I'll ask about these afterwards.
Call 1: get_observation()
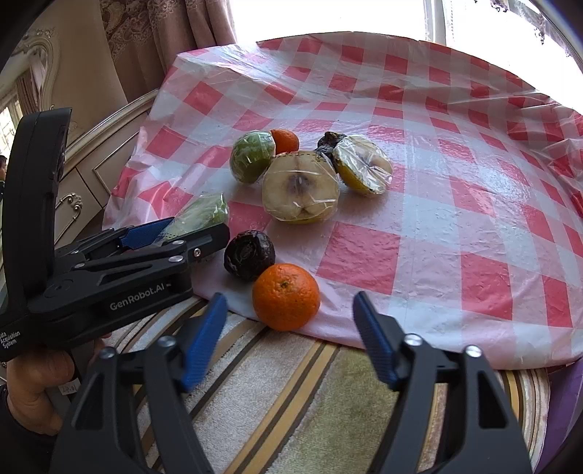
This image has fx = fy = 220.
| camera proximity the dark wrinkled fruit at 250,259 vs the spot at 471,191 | The dark wrinkled fruit at 250,259 |
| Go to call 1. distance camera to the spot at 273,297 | 12.1 cm |
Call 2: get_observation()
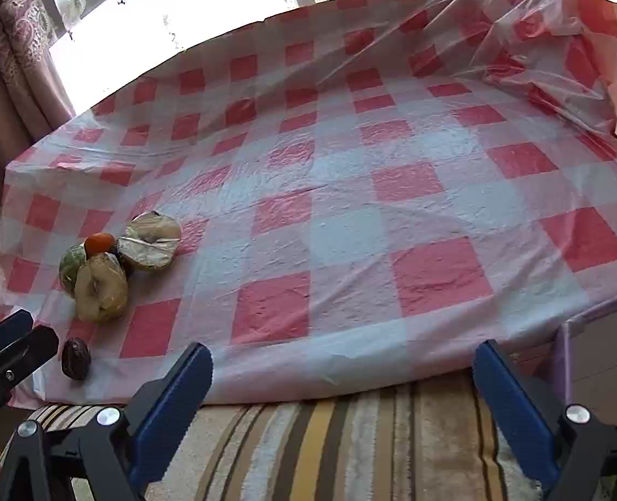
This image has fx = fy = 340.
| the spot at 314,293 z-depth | 22.1 cm |
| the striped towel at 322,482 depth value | 12.2 cm |
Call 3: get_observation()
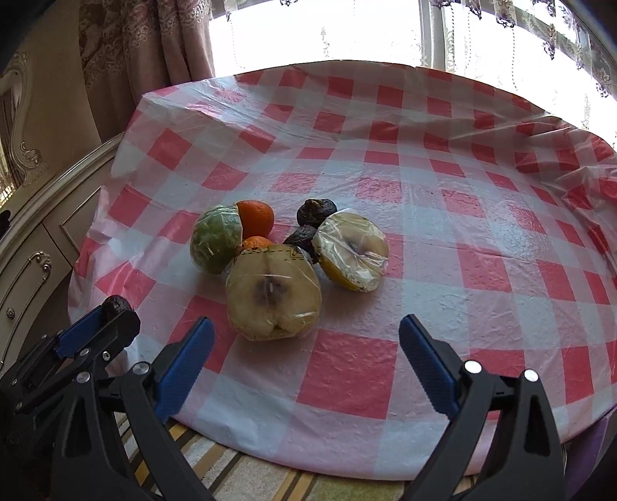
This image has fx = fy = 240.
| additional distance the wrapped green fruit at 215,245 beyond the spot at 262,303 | 2.9 cm |
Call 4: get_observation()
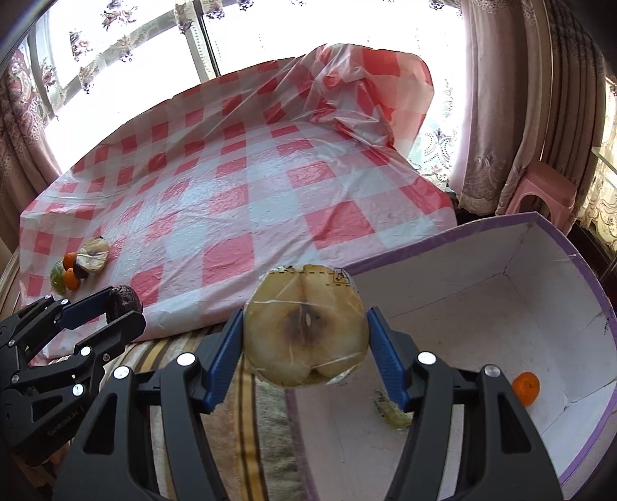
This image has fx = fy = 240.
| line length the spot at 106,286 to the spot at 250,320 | 28.2 cm |
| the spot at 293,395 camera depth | 13.0 cm |
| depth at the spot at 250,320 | 10.9 cm |
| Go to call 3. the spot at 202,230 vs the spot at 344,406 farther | The spot at 202,230 |
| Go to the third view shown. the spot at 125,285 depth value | 19.1 cm |
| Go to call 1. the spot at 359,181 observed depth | 18.0 cm |
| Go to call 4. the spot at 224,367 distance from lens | 8.0 cm |
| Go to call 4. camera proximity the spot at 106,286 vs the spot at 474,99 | The spot at 106,286 |
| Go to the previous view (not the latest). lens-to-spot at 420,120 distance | 39.4 cm |
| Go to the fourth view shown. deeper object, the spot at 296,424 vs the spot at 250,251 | The spot at 250,251 |
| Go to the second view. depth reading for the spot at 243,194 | 35.2 cm |
